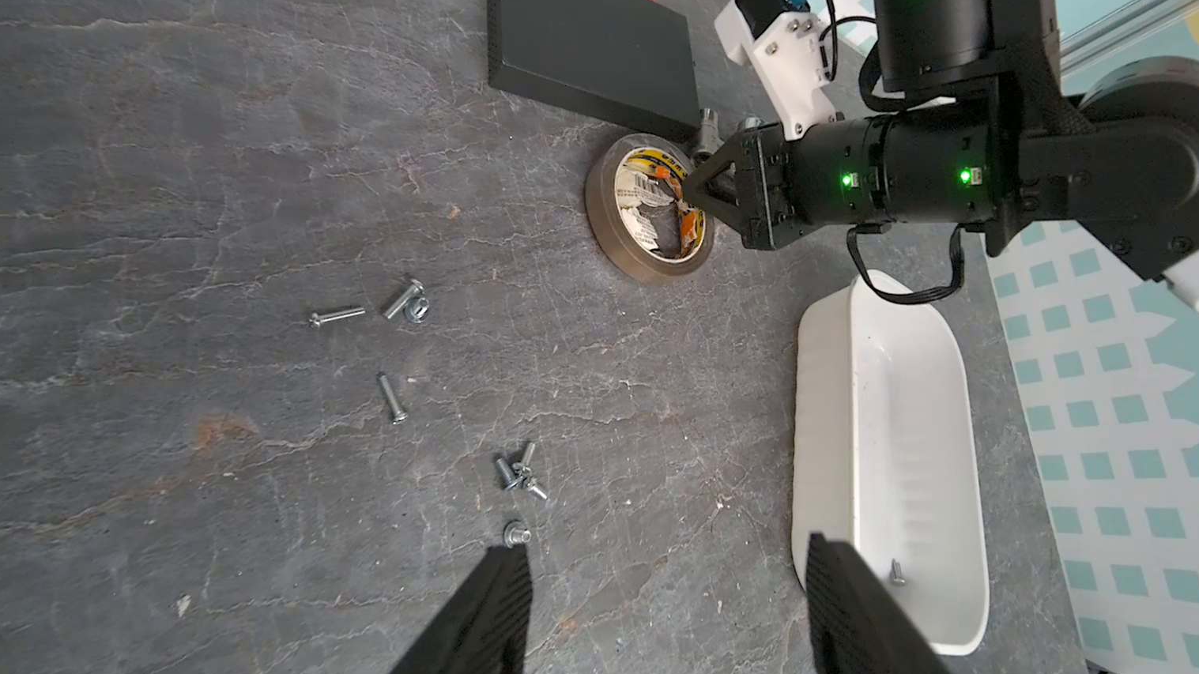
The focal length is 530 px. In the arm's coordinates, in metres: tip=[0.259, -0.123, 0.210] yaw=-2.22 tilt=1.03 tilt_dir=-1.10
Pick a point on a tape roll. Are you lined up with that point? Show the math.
Tape roll: at (624, 191)
Spot straight below the gripper: (409, 549)
Offset right in the image ≈ 0.101 m
Offset up in the image ≈ 0.208 m
Image right, in the arm's axes = (cos(yaw), sin(yaw)) = (cos(-2.22), sin(-2.22)) = (-0.605, -0.797)
Image up, in the arm's axes = (-sin(yaw), cos(yaw)) = (0.797, -0.605)
Move = offset right · image right + offset up · image up = 0.101 · (-0.605, -0.797) + 0.208 · (0.797, -0.605) = (0.105, -0.206) m
Target = tip + move = (0.259, -0.123) + (0.105, -0.206) = (0.364, -0.329) m
Length of the move = √(0.105² + (-0.206)²) = 0.231 m
Lined up (within 0.02 m)? 0.231 ≥ 0.02, so no
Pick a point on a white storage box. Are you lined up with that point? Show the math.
White storage box: at (887, 481)
Spot straight below the gripper: (409, 549)
Offset right in the image ≈ 0.380 m
Offset up in the image ≈ 0.041 m
Image right, in the arm's axes = (cos(yaw), sin(yaw)) = (cos(-2.22), sin(-2.22)) = (-0.605, -0.797)
Image up, in the arm's axes = (-sin(yaw), cos(yaw)) = (0.797, -0.605)
Move = offset right · image right + offset up · image up = 0.380 · (-0.605, -0.797) + 0.041 · (0.797, -0.605) = (-0.197, -0.328) m
Target = tip + move = (0.259, -0.123) + (-0.197, -0.328) = (0.062, -0.451) m
Length of the move = √((-0.197)² + (-0.328)²) = 0.383 m
Lined up (within 0.02 m)? 0.383 ≥ 0.02, so no
